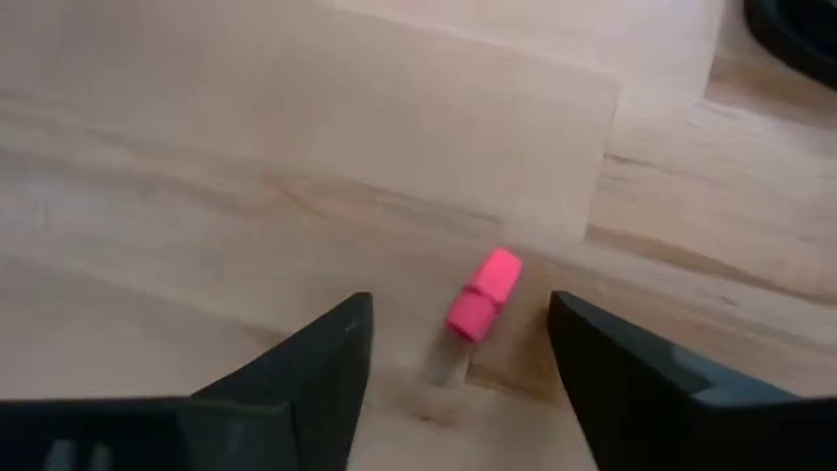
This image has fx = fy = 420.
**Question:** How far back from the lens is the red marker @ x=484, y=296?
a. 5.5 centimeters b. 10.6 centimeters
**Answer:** b. 10.6 centimeters

